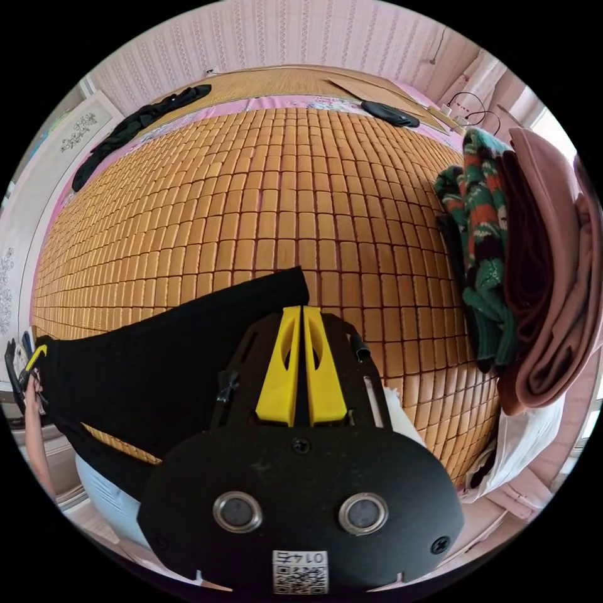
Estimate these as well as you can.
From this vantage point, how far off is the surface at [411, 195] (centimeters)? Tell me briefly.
The surface at [411, 195] is at a depth of 18.5 centimeters.
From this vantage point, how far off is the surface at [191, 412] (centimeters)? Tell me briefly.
The surface at [191, 412] is at a depth of 14.3 centimeters.
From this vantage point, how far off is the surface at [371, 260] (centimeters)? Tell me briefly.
The surface at [371, 260] is at a depth of 17.0 centimeters.
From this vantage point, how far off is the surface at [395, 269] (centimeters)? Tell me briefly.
The surface at [395, 269] is at a depth of 17.0 centimeters.
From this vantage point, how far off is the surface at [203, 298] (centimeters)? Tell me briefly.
The surface at [203, 298] is at a depth of 15.6 centimeters.
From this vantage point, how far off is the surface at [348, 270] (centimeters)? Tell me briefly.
The surface at [348, 270] is at a depth of 16.8 centimeters.
